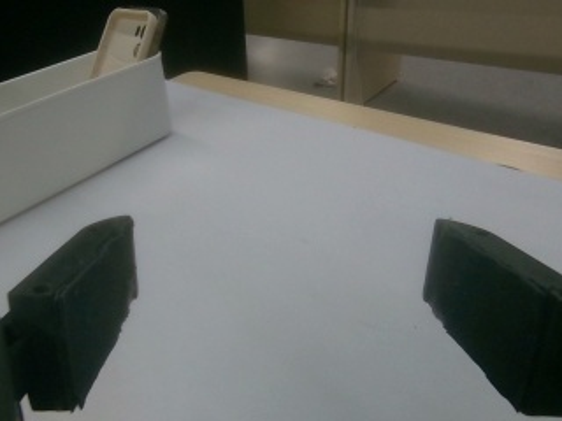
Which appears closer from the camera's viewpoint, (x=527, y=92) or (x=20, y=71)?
(x=20, y=71)

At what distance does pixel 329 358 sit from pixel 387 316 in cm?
4.8

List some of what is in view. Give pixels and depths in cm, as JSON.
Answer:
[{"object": "phone case", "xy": [129, 28], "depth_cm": 42.4}, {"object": "bin", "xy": [23, 148], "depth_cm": 32.2}]

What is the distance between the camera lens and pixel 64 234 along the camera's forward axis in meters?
0.321

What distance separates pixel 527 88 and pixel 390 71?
0.686 meters

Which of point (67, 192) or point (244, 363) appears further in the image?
point (67, 192)

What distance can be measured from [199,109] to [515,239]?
1.258 ft

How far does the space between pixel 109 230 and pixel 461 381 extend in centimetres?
20.5

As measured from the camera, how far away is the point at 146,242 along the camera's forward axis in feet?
1.011

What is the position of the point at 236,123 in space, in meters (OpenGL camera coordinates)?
(-0.056, 0.107, -0.466)

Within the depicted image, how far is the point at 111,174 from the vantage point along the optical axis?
0.391 metres

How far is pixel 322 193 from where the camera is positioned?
0.349 m

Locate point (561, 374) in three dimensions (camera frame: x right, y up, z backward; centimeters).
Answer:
(4.8, -2.8, -7.1)

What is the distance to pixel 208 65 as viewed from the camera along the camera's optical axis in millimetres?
1319

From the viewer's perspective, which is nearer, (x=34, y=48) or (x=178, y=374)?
(x=178, y=374)

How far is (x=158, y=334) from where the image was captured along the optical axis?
0.241 m

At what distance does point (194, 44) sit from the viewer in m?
1.231

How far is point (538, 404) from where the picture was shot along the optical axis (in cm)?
7.4
